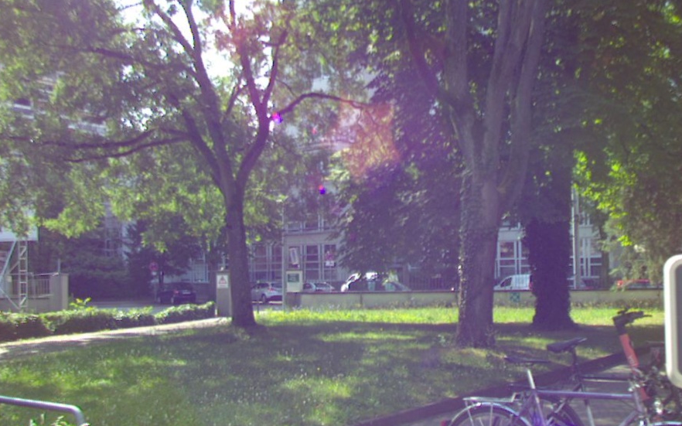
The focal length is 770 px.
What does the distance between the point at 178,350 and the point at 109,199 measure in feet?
28.1

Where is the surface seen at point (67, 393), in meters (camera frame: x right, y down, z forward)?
(-3.31, 2.14, 9.36)

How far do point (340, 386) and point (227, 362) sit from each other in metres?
3.31

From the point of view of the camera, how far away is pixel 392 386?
8816 mm

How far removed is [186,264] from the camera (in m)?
58.4

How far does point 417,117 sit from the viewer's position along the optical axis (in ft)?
68.0

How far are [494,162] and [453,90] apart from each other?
1.99 metres

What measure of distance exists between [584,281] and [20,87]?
46.7 feet

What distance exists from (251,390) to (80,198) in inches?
430

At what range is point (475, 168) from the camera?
19322 mm

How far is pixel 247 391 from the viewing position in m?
9.09

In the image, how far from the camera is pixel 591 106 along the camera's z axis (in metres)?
14.8

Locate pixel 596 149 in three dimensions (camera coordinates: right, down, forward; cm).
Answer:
(496, -119, 1488)

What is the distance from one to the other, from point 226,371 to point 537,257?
487 cm

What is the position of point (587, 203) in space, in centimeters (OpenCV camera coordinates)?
(499, -19, 1552)

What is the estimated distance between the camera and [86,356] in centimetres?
1482

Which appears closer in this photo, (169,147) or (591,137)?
(591,137)

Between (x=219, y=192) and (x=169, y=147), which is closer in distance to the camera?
(x=169, y=147)

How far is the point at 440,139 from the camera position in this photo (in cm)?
1871

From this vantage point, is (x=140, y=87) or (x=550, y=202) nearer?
(x=550, y=202)

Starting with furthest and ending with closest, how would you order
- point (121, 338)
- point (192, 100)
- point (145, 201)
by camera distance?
point (145, 201)
point (121, 338)
point (192, 100)

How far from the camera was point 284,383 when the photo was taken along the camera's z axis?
941 cm

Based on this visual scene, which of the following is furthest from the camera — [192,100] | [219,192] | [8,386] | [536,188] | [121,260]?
[121,260]
